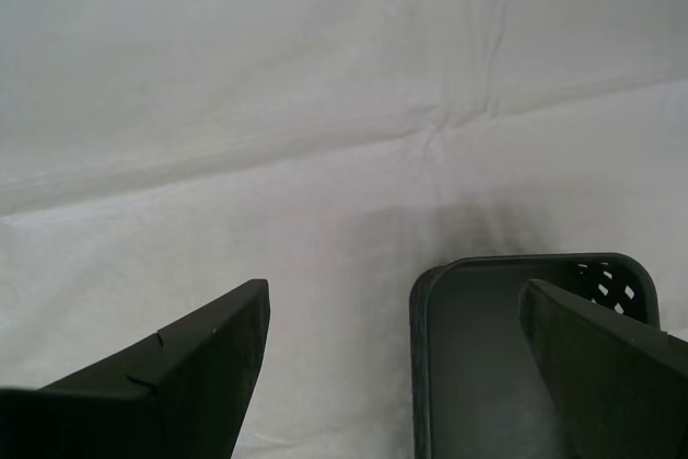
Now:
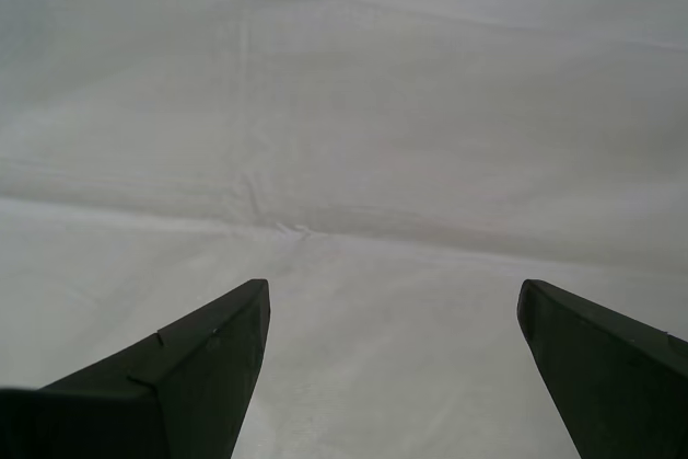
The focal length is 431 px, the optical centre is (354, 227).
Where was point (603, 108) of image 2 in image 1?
[243, 0]
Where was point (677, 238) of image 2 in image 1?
[349, 106]
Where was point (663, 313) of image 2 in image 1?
[355, 183]
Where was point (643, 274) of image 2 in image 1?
[327, 152]
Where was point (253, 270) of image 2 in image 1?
out of view
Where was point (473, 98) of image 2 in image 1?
[106, 29]
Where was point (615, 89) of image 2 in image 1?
out of view
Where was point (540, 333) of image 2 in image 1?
on the gripper
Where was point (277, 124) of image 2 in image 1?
out of view
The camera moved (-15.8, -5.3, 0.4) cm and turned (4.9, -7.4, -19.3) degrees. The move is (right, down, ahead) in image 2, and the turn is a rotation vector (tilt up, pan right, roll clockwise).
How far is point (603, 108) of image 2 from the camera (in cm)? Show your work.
In image 1: (243, 0)
Lens distortion: small
Corrected for the turn = (243, 0) rotated by (-4.9, 7.4, 19.3) degrees = (373, 34)
Disparity in x = 373 − 603 = -230 px
Pixels from centre = 373 − 354 = 19 px
Depth = (focal length × move right − pixels from centre × move ahead) / disparity = (431 × (-15.8) − 19 × 0.4) / (-230) = (-6809.8 − 7.6) / (-230) = -6817.4 / (-230) = 29.6 cm
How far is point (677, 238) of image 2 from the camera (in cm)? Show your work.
In image 1: (349, 106)
Lens distortion: small
Corrected for the turn = (349, 106) rotated by (-4.9, 7.4, 19.3) degrees = (437, 157)
Disparity in x = 437 − 677 = -240 px
Pixels from centre = 437 − 354 = 83 px
Depth = (focal length × move right − pixels from centre × move ahead) / disparity = (431 × (-15.8) − 83 × 0.4) / (-240) = (-6809.8 − 33.2) / (-240) = -6843 / (-240) = 28.5 cm
